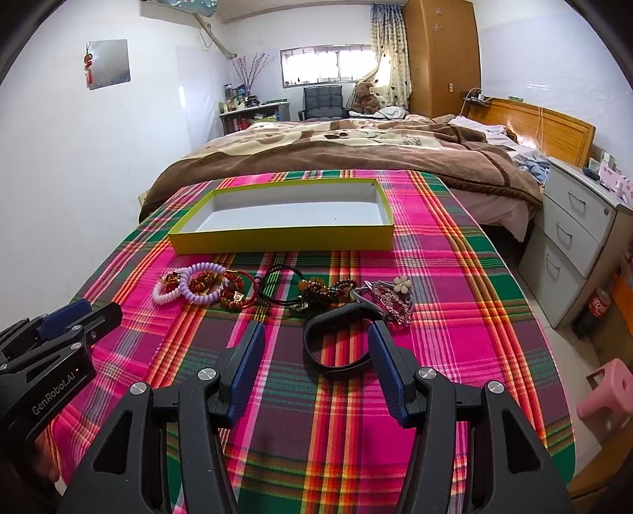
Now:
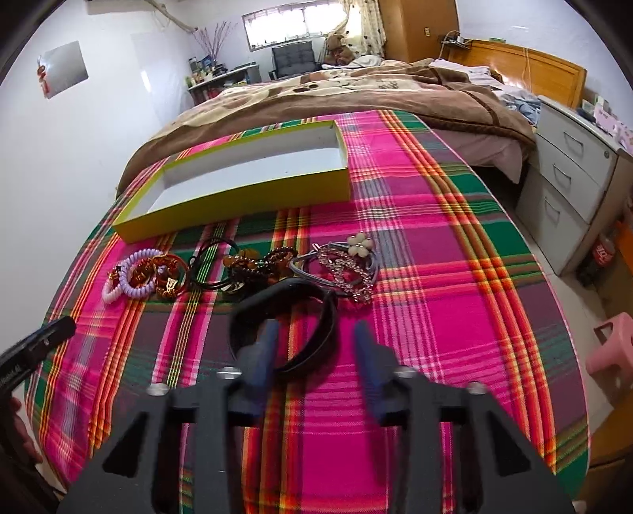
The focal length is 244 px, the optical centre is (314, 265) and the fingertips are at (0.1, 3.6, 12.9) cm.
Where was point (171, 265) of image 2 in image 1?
[237, 280]
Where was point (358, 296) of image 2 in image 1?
[401, 320]
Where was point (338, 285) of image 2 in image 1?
[389, 311]
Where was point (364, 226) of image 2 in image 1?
[402, 271]
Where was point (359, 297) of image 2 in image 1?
[402, 321]
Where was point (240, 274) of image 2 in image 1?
[311, 296]
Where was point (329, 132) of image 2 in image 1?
[370, 188]
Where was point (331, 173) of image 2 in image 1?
[376, 227]
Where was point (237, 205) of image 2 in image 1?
[293, 240]
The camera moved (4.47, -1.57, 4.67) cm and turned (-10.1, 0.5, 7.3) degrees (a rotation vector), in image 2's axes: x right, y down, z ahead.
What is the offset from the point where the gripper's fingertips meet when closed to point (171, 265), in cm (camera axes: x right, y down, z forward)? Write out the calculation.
Match in image 1: (237, 280)
Lens distortion: too large to triangulate
Estimated depth ~ 17.9 cm
Right of the camera ~ -12.0 cm
Down from the camera ~ 0.0 cm
From the fingertips = (right, down, depth) - fingertips = (-12.0, 0.0, 17.9) - (0.1, 3.6, 12.9) = (-12.1, -3.6, 5.0) cm
Between the fingers? no
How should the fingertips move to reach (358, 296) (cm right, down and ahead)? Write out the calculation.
Match in image 1: (401, 320)
Lens distortion: too large to triangulate
Estimated depth ~ 13.7 cm
Right of the camera = (x - centre x) * depth / focal length = (358 - 314) * 13.7 / 244 = 2.5 cm
Down from the camera = (y - centre y) * depth / focal length = (296 - 265) * 13.7 / 244 = 1.7 cm
From the fingertips = (right, down, depth) - fingertips = (2.5, 1.7, 13.7) - (0.1, 3.6, 12.9) = (2.4, -1.9, 0.8) cm
Between the fingers? maybe
